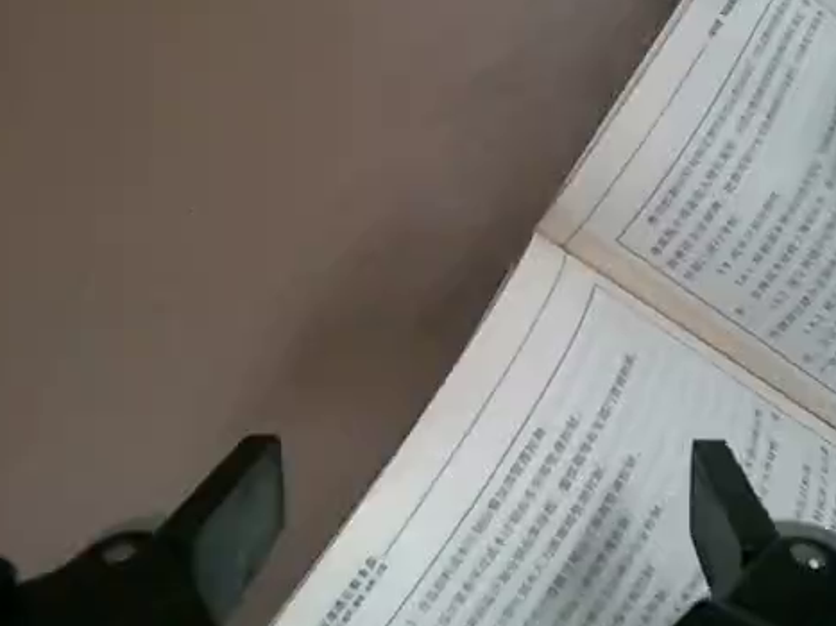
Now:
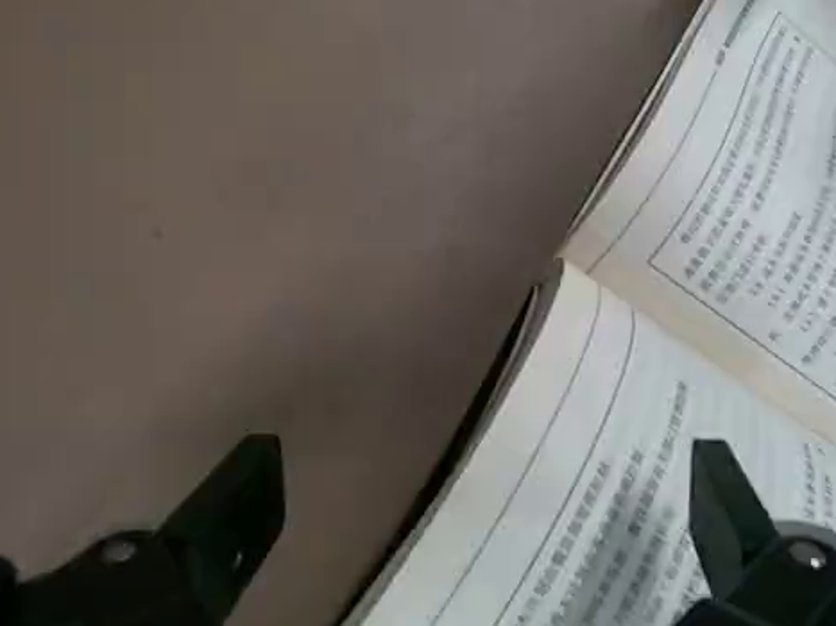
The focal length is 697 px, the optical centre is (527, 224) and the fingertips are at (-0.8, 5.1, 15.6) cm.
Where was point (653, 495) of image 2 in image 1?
[586, 457]
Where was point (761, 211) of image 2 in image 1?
[736, 192]
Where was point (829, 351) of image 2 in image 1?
[798, 327]
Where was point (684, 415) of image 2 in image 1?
[626, 387]
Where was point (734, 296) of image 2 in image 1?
[700, 273]
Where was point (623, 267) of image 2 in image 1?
[593, 243]
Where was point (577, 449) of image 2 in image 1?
[513, 419]
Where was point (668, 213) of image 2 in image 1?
[638, 194]
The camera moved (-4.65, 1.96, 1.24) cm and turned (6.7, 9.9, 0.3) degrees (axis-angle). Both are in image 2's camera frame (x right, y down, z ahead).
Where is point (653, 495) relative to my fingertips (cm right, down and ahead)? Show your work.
Same point in image 1: (586, 457)
Lens distortion: small
With the camera's turn undone = (586, 457) rotated by (-6.7, -9.9, -0.3) degrees = (467, 552)
Shift in x = 467 - 653 = -186 px
Pixels from centre = 467 - 527 = -60 px
Depth = (focal length · move right - pixels from centre · move ahead) / shift = (697 · (-4.65) - (-60) · 1.24) / (-186) = (-3241.05 - (-74.4)) / (-186) = -3166.65 / (-186) = 17.0 cm
Right of the camera = (x - centre x) · depth / focal length = (653 - 527) · 17.0 / 697 = 3.1 cm
Down from the camera = (y - centre y) · depth / focal length = (495 - 224) · 17.0 / 697 = 6.6 cm
From the fingertips = (right, down, depth) - fingertips = (3.1, 6.6, 17.0) - (-0.8, 5.1, 15.6) = (3.9, 1.5, 1.4) cm
Would closing now pinch that exact spot? maybe
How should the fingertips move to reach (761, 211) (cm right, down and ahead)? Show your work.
Same point in image 1: (736, 192)
Lens distortion: small
With the camera's turn undone = (736, 192) rotated by (-6.7, -9.9, -0.3) degrees = (610, 273)
Shift in x = 610 - 761 = -151 px
Pixels from centre = 610 - 527 = 83 px
Depth = (focal length · move right - pixels from centre · move ahead) / shift = (697 · (-4.65) - 83 · 1.24) / (-151) = (-3241.05 - 102.92) / (-151) = -3343.97 / (-151) = 22.1 cm
Right of the camera = (x - centre x) · depth / focal length = (761 - 527) · 22.1 / 697 = 7.4 cm
Down from the camera = (y - centre y) · depth / focal length = (211 - 224) · 22.1 / 697 = -0.4 cm
From the fingertips = (right, down, depth) - fingertips = (7.4, -0.4, 22.1) - (-0.8, 5.1, 15.6) = (8.2, -5.5, 6.5) cm
Would closing now pinch that exact spot? no
